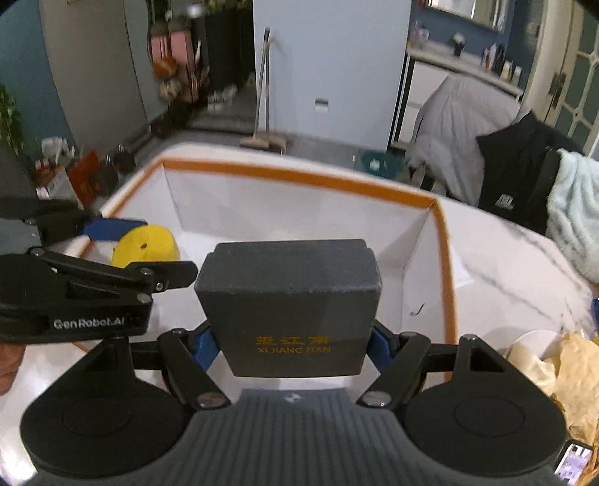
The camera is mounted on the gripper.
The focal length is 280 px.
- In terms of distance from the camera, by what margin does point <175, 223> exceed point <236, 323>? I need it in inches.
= 9.0
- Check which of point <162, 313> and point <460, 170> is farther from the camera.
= point <460, 170>
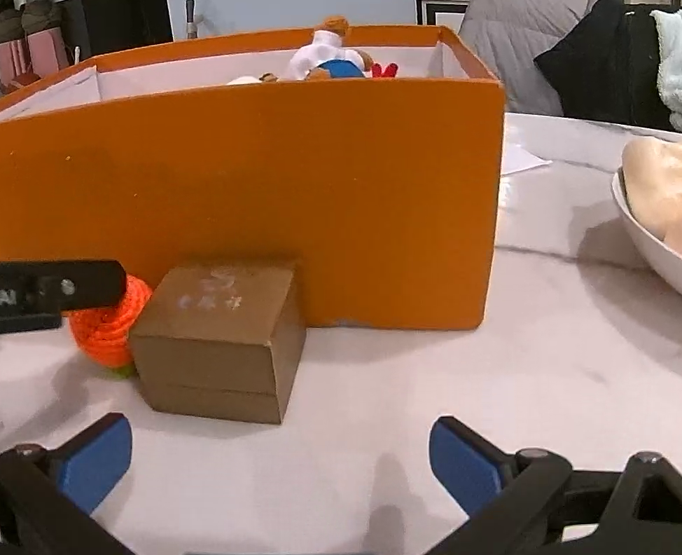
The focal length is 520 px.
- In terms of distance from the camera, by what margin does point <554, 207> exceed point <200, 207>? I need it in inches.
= 5.3
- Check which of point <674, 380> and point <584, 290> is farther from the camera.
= point <584, 290>
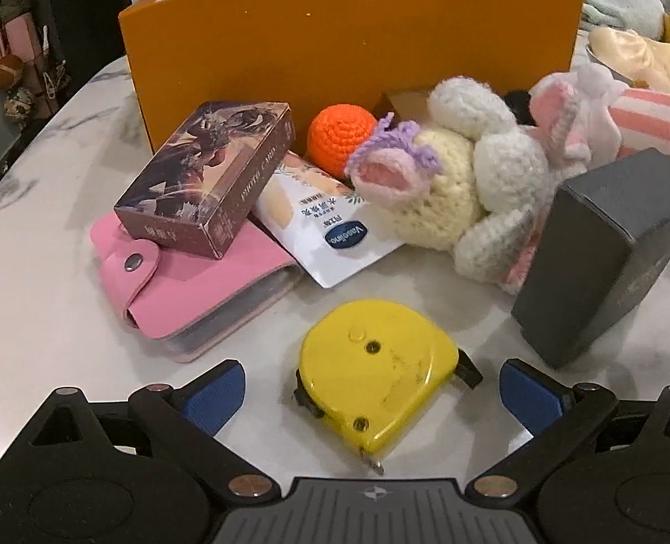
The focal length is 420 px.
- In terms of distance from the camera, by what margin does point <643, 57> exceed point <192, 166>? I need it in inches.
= 4.0
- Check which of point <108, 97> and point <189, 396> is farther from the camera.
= point <108, 97>
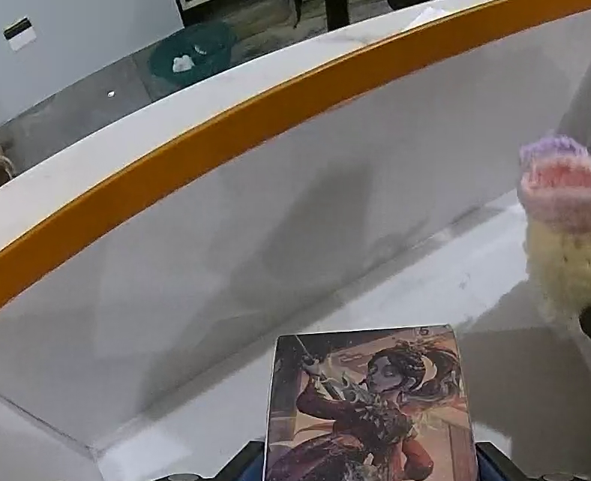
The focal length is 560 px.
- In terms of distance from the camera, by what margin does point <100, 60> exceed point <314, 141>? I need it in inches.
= 57.5
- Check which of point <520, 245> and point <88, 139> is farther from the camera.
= point <88, 139>
